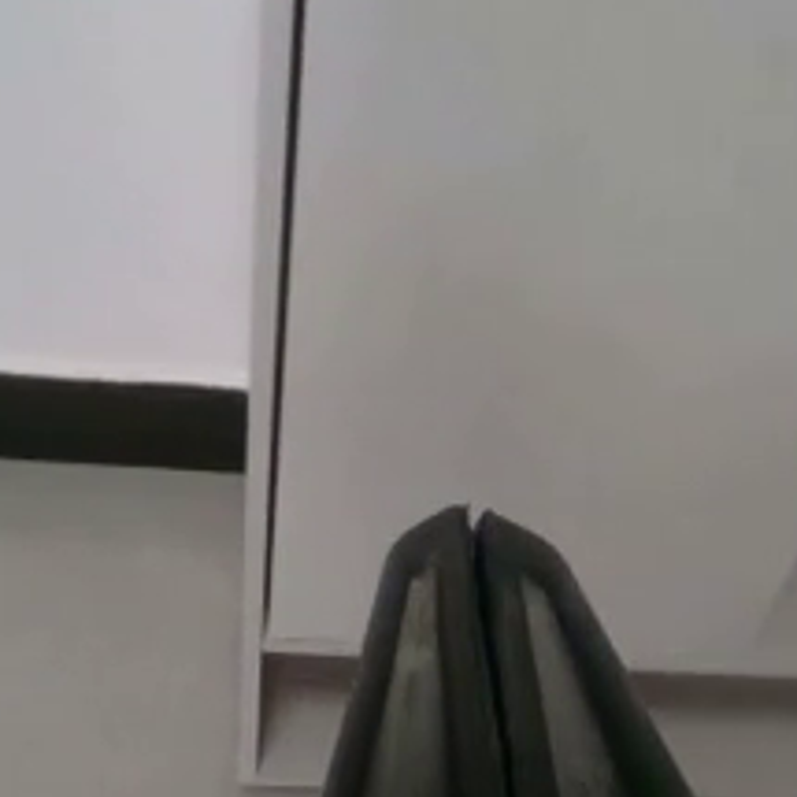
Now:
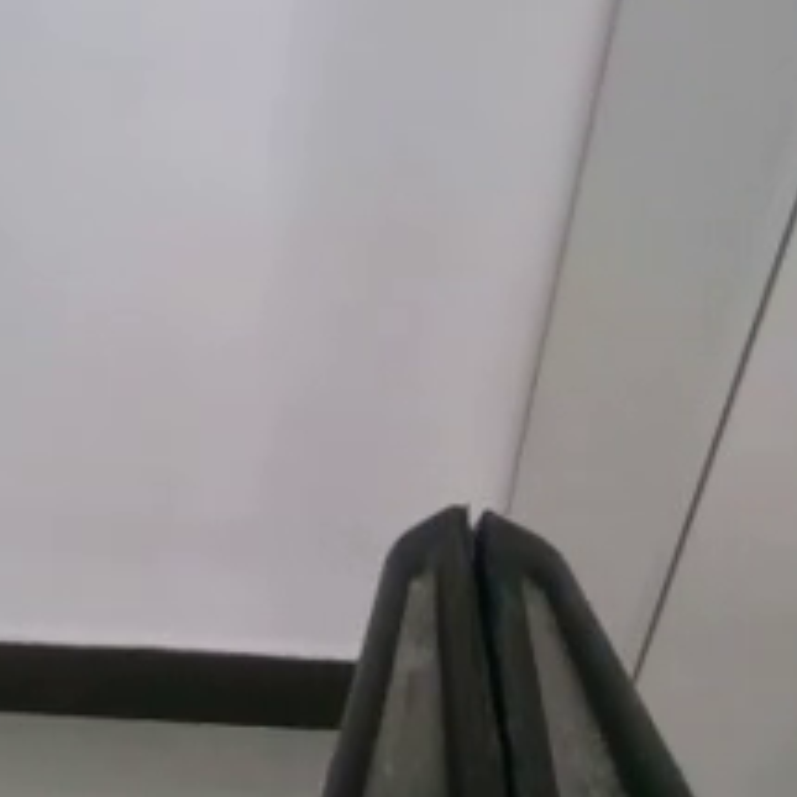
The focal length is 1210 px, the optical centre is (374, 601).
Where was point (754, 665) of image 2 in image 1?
[401, 306]
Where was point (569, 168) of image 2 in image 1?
out of view
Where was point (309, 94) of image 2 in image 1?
out of view
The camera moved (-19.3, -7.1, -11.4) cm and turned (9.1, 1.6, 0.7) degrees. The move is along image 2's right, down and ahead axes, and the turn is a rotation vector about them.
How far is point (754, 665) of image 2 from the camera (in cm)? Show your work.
Match in image 1: (401, 306)
Lens distortion: small
With the camera's turn undone = (401, 306) rotated by (-9.1, -1.6, -0.7) degrees = (365, 504)
Shift in x = 365 - 754 = -389 px
Pixels from centre = 365 - 374 = -9 px
Depth = (focal length * move right - pixels from centre * move ahead) / shift = (1210 * (-19.3) - (-9) * (-11.4)) / (-389) = (-23353 - 102.6) / (-389) = -23455.6 / (-389) = 60.3 cm
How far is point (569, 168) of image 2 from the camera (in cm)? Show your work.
Match in image 1: out of view, so can't triangulate
Estimated depth: about 72.3 cm
